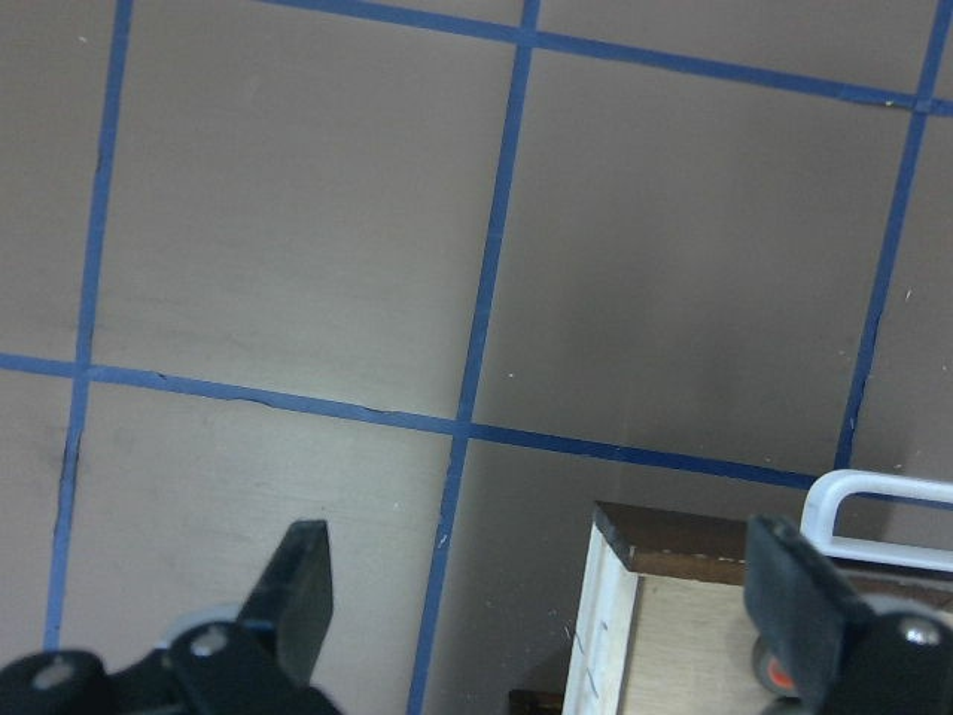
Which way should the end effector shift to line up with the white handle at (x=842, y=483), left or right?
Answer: Right.
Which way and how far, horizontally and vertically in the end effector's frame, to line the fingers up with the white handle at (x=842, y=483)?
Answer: Right by 13.0 cm; down by 3.8 cm.
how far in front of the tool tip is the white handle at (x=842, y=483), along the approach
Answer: 12.1 cm.
